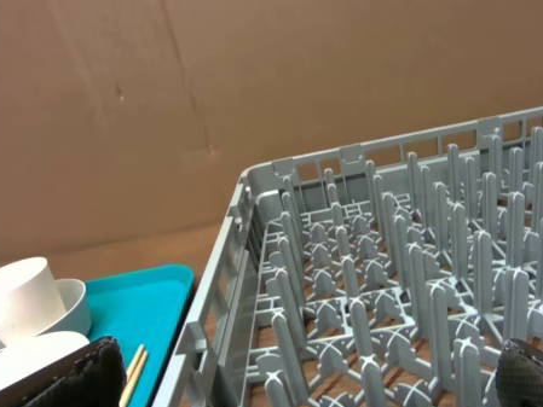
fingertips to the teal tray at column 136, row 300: 17.6 in
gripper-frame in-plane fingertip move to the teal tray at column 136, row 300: left by 8.5 in, down by 8.8 in
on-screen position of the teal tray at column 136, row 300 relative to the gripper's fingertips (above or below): above
